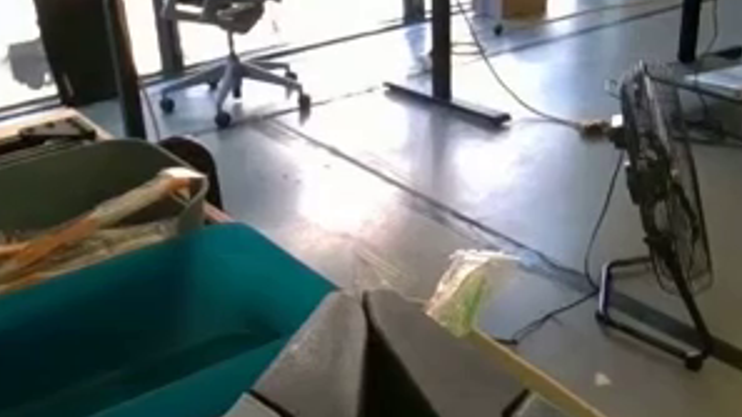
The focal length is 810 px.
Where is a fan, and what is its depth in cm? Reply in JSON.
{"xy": [648, 133], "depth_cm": 179.3}
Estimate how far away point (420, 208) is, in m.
2.539
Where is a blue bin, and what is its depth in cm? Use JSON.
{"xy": [88, 365], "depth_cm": 43.5}
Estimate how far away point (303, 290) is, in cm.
40.9
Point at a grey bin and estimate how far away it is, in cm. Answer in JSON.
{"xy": [43, 191], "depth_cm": 54.7}
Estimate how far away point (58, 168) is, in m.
0.551
